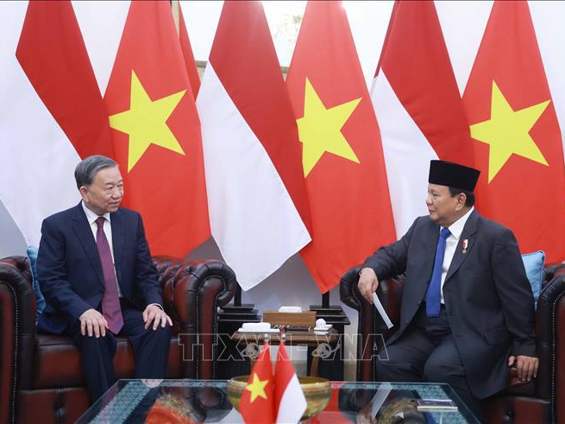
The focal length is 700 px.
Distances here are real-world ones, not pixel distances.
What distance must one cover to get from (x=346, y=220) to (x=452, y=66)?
1291 millimetres

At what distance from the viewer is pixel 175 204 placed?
407 cm

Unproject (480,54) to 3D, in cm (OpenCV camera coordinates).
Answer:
(121, -95, 428)

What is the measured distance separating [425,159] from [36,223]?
2.26 m

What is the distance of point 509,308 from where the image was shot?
303cm

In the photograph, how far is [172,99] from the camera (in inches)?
162

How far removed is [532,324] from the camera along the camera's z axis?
3017 millimetres

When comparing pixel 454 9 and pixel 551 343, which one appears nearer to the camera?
pixel 551 343

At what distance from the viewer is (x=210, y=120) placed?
4.18 meters

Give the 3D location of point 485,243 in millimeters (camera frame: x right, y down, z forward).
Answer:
(901, 138, 3129)

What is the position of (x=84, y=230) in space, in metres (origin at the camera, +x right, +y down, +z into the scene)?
(-0.93, 0.09, 3.31)

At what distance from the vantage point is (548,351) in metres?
2.92

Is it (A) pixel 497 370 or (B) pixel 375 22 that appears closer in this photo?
(A) pixel 497 370

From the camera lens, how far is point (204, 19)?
183 inches

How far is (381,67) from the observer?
421 centimetres

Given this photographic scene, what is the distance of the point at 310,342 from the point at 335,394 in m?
0.84

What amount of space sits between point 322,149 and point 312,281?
3.15ft

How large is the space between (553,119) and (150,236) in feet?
8.04

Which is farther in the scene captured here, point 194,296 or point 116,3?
point 116,3

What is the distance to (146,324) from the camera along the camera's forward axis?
3197 mm

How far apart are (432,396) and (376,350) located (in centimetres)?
95
